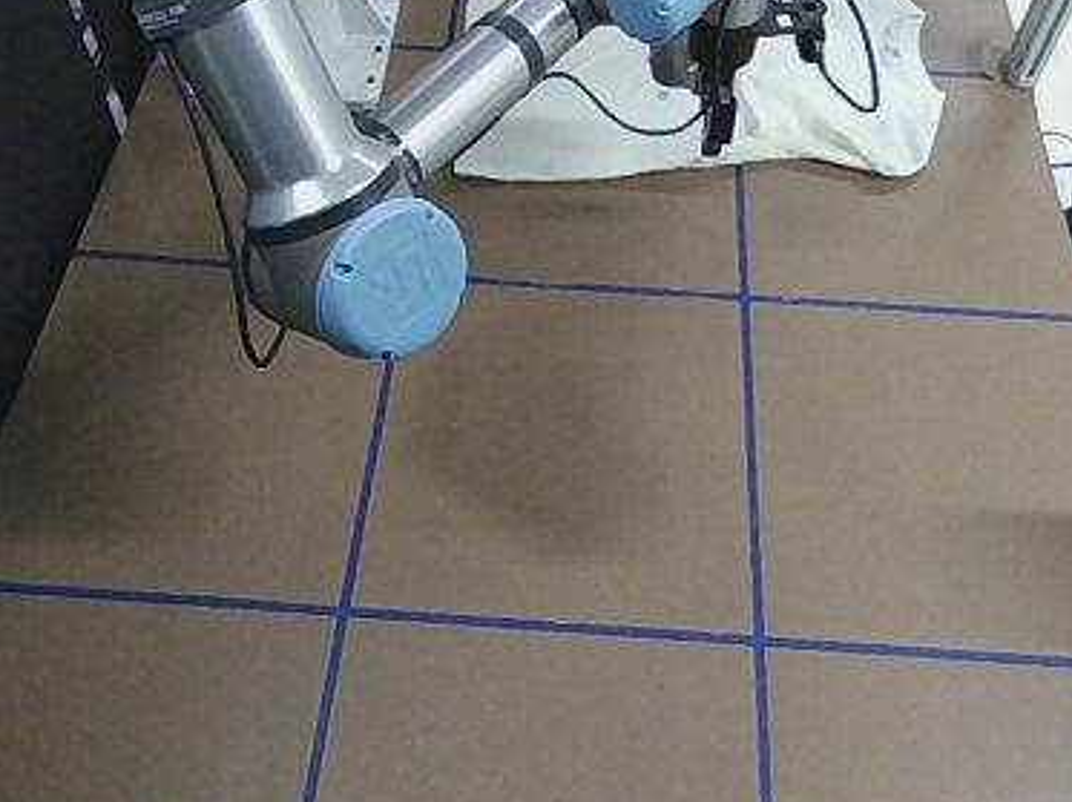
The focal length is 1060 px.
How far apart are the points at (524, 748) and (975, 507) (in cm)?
51.4
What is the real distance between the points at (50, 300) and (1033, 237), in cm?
117.5
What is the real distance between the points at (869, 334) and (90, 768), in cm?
90.0
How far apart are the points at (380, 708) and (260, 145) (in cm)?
55.1
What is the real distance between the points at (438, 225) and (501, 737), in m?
0.49
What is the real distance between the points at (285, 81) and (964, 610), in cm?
79.7
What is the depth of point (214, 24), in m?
0.65
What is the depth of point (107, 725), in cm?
96.0
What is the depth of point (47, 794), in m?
0.93
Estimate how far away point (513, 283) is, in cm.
125.0
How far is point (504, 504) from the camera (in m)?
1.08
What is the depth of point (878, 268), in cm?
126.3
